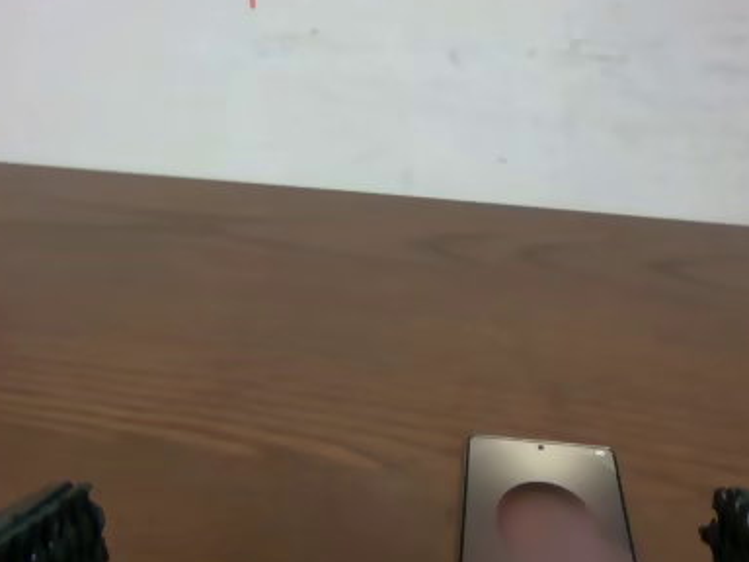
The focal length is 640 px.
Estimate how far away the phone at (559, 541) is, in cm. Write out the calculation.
True size ≈ 7.7 cm
Opposite edges: (461, 541), (630, 541)
Size in the image = 630 − 461 = 169 px
Distance from the camera = focal length × true size ÷ size in the image = 640 × 7.7 ÷ 169 = 29.2 cm
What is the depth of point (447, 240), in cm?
54.6
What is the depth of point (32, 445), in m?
0.321
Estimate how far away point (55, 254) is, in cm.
48.9
